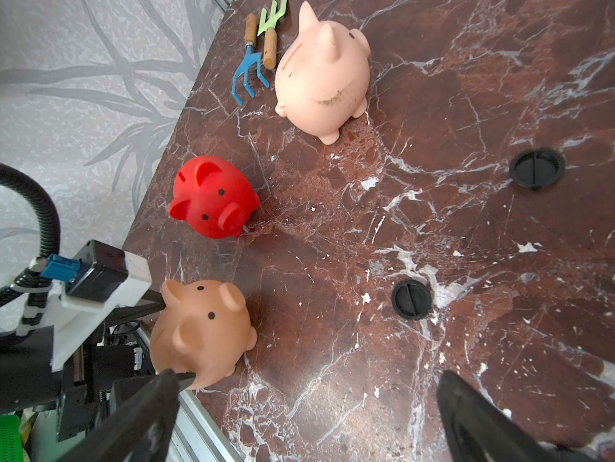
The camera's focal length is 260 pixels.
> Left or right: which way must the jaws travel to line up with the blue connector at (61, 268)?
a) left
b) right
a
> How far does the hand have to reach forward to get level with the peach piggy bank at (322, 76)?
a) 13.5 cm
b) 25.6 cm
b
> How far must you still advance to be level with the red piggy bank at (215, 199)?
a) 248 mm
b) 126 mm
a
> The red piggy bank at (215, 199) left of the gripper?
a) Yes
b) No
a
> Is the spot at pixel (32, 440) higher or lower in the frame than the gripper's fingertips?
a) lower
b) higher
a
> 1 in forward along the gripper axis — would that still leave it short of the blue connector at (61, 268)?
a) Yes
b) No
a
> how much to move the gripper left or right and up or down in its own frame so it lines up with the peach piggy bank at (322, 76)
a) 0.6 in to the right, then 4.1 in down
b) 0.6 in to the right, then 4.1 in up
b
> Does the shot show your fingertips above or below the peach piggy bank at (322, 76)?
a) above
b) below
b
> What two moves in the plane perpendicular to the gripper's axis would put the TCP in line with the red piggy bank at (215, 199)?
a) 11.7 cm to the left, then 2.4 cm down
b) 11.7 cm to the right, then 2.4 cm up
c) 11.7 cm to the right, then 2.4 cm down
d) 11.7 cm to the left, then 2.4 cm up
a
